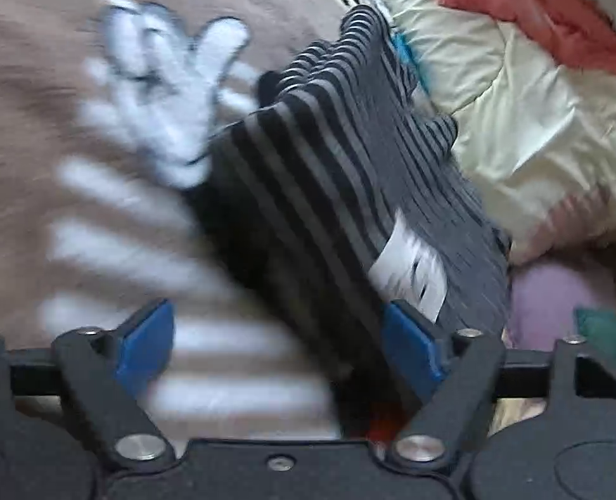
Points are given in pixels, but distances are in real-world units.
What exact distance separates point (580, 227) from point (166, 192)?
0.55 metres

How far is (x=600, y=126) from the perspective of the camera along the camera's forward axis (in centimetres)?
51.7

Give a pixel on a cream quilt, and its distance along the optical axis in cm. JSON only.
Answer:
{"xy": [533, 121], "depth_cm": 47.6}

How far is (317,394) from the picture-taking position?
0.645 ft

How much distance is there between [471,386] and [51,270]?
0.11m

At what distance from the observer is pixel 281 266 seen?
0.615 ft

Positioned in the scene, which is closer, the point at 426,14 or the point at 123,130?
the point at 123,130

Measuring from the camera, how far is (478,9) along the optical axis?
0.50 m

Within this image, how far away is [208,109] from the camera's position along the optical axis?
0.642 ft

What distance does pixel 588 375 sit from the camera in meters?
0.08

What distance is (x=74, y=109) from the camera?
138mm

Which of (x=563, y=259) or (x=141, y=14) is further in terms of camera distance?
(x=563, y=259)

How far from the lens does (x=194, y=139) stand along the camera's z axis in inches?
7.21

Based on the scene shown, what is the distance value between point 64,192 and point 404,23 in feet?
1.66

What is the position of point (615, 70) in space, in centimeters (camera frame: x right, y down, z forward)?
(44.2, -23.9, 53.3)

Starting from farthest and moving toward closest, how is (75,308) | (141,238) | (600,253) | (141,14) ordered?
(600,253), (141,14), (141,238), (75,308)

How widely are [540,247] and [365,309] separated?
0.41 meters

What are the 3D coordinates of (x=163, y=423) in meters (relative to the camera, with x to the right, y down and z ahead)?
(-0.043, 0.054, 0.133)
